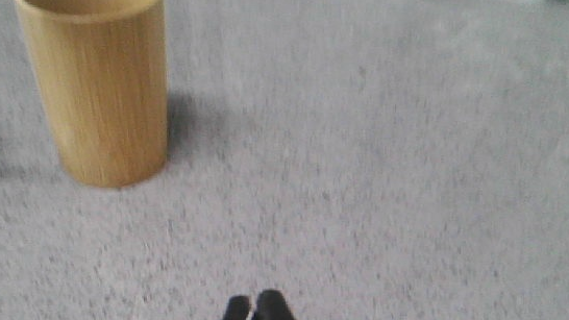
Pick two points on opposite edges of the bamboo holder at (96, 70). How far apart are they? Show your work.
Real span ≈ 7.9 cm
Edge pixels: (37, 85), (166, 48)
Span in the image = sqrt((166 - 37)^2 + (85 - 48)^2) = 134 px
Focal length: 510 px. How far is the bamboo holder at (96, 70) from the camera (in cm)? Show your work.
Depth = focal length * real span / span in the image = 510 * 7.9 / 134 = 30.1 cm
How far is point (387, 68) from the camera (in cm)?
50.8
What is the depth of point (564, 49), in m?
0.568
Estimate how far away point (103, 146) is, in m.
0.333
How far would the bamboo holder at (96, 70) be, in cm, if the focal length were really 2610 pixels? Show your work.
Depth = focal length * real span / span in the image = 2610 * 7.9 / 134 = 153.9 cm
